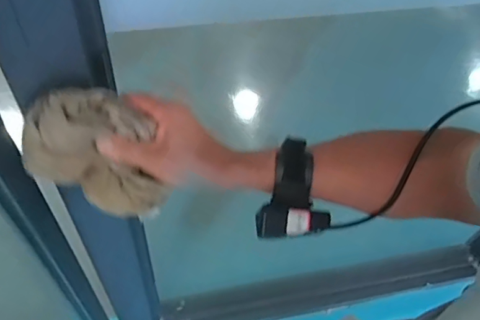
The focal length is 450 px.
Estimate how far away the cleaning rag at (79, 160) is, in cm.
43.9
